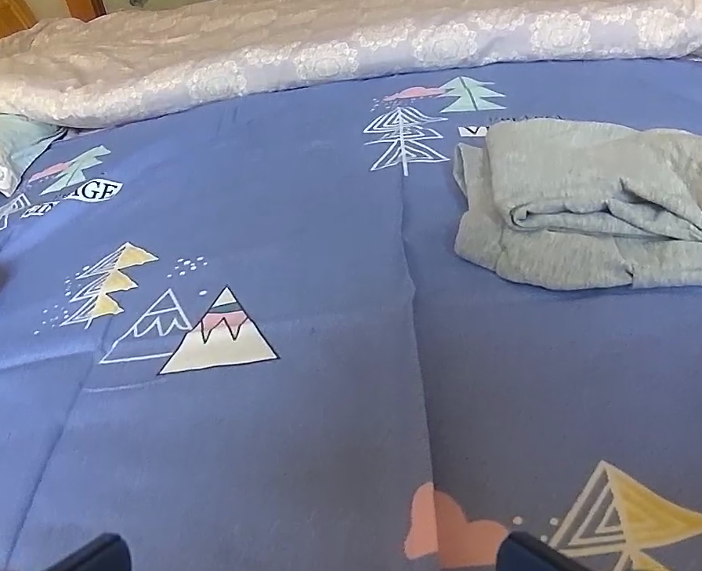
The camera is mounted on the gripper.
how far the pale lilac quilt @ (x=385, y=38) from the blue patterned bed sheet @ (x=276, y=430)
75.2 cm
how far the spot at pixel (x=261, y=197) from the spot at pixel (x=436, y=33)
48.0 cm
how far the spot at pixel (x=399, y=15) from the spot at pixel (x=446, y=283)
70.9 cm
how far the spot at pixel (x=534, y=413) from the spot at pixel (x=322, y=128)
53.6 cm
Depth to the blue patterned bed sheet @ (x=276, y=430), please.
33.8 cm
